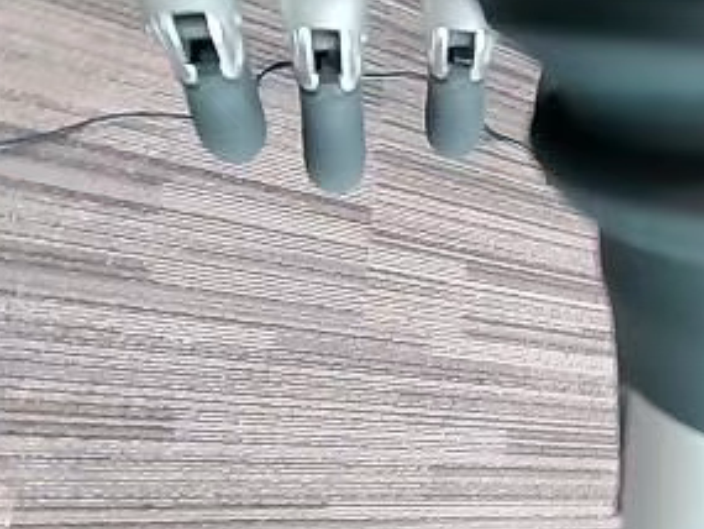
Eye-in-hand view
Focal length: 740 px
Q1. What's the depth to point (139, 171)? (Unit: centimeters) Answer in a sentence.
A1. The z-distance from the camera to point (139, 171) is 60.8 centimeters.

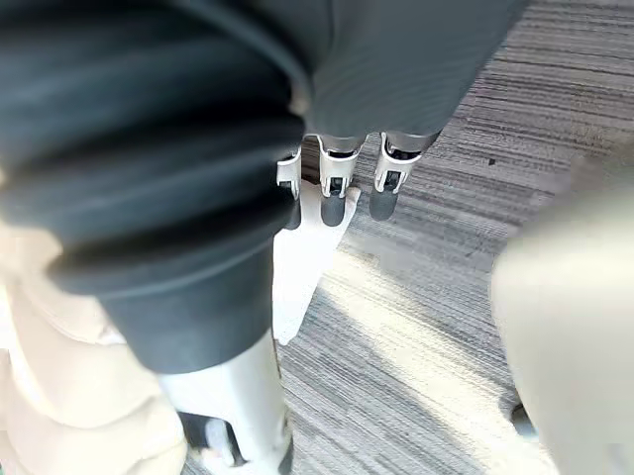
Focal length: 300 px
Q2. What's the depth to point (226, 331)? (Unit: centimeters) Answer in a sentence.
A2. The z-distance from the camera to point (226, 331) is 6.1 centimeters.

